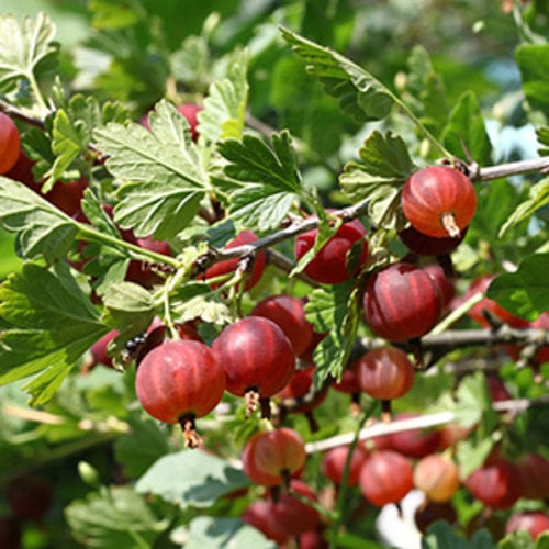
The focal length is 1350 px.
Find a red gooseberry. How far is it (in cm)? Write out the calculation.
Pixel: (180, 383)
Opposite edges: (177, 340), (187, 445)
Size in the image = √((187 − 177)² + (445 − 340)²) = 105 px
Actual size ≈ 2.2 cm
Distance from the camera = focal length × actual size ÷ size in the image = 1350 × 2.2 ÷ 105 = 28.3 cm
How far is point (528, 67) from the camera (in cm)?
39.6
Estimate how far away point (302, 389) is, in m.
0.361
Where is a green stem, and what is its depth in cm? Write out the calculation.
Pixel: (126, 246)
Opposite edges: (73, 220), (180, 266)
Size in the image = √((180 − 73)² + (266 − 220)²) = 116 px
Actual size ≈ 2.6 cm
Distance from the camera = focal length × actual size ÷ size in the image = 1350 × 2.6 ÷ 116 = 30.3 cm
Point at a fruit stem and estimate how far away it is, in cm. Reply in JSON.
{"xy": [190, 432], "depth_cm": 28.6}
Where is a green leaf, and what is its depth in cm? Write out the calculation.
Pixel: (155, 172)
Opposite edges: (157, 103), (167, 237)
Size in the image = √((167 − 157)² + (237 − 103)²) = 134 px
Actual size ≈ 3.1 cm
Distance from the camera = focal length × actual size ÷ size in the image = 1350 × 3.1 ÷ 134 = 31.2 cm
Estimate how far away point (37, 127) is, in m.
0.334
